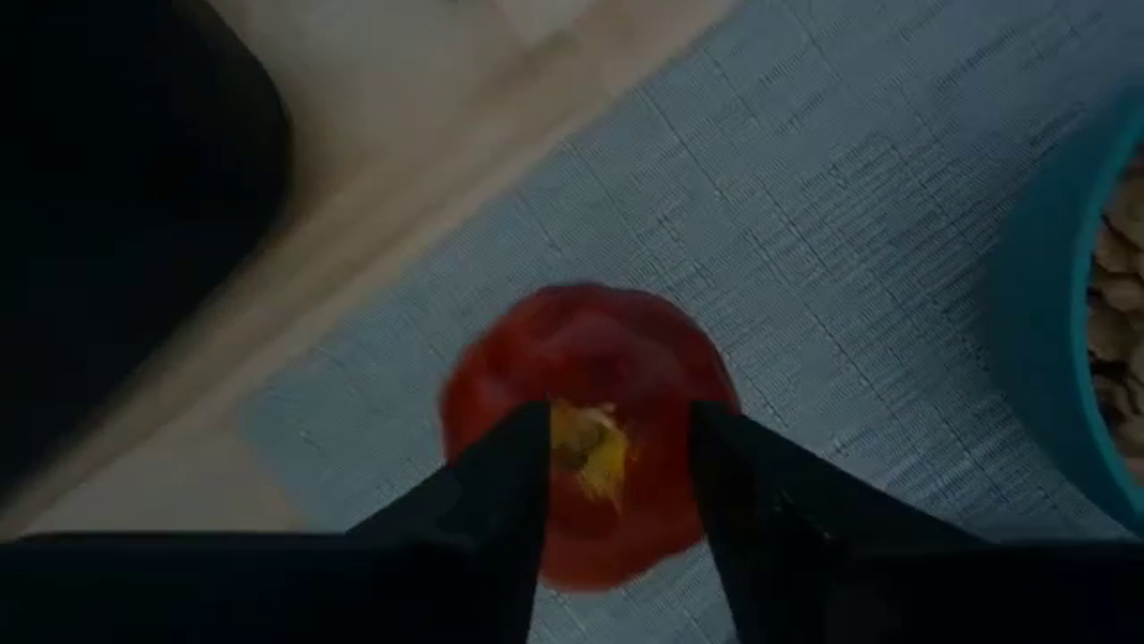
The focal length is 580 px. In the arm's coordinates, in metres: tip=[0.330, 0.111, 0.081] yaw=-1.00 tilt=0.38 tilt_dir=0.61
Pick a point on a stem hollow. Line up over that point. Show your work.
Stem hollow: at (594, 453)
Where the gripper would land: (626, 422)
Error right in the image: about -0.007 m
Error up in the image: about -0.006 m
Image right, in the arm's axes = (cos(yaw), sin(yaw)) = (cos(-1.00), sin(-1.00)) = (0.540, -0.841)
Image up, in the arm's axes = (-sin(yaw), cos(yaw)) = (0.841, 0.540)
Move = error right * image right + error up * image up = -0.007 * (0.540, -0.841) + (-0.006) * (0.841, 0.540) = (-0.009, 0.003) m
New position = tip + move = (0.330, 0.111) + (-0.009, 0.003) = (0.321, 0.114) m
Length of the move = sqrt((-0.009)^2 + 0.003^2) = 0.009 m
Lined up to begin with (within 0.02 m)? 0.009 < 0.02, so yes
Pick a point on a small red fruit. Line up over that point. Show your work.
Small red fruit: at (590, 349)
Where the gripper would land: (626, 422)
Error right in the image: about -0.007 m
Error up in the image: about 0.014 m
Image right, in the arm's axes = (cos(yaw), sin(yaw)) = (cos(-1.00), sin(-1.00)) = (0.540, -0.841)
Image up, in the arm's axes = (-sin(yaw), cos(yaw)) = (0.841, 0.540)
Move = error right * image right + error up * image up = -0.007 * (0.540, -0.841) + 0.014 * (0.841, 0.540) = (0.008, 0.013) m
New position = tip + move = (0.330, 0.111) + (0.008, 0.013) = (0.338, 0.124) m
Length of the move = sqrt(0.008^2 + 0.013^2) = 0.015 m
Lined up to begin with (within 0.02 m)? 0.015 < 0.02, so yes
